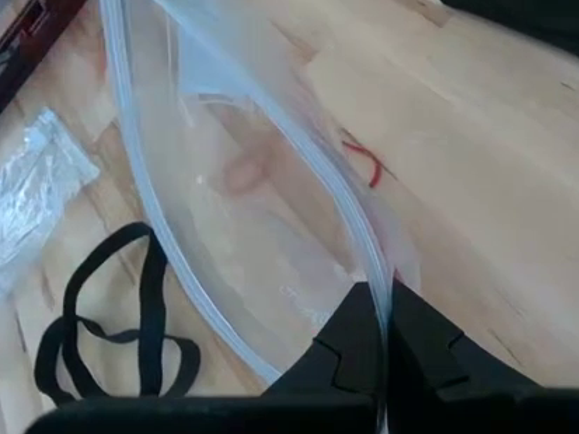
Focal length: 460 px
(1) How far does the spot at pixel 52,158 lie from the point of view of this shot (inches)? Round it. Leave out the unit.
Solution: 18
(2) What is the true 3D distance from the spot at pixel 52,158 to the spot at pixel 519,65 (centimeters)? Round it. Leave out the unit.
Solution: 42
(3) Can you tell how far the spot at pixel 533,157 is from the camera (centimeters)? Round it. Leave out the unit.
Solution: 21
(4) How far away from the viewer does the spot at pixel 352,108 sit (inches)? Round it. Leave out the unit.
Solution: 11
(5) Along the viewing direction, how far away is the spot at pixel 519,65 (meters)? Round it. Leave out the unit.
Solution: 0.23
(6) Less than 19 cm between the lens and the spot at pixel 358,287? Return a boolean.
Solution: true
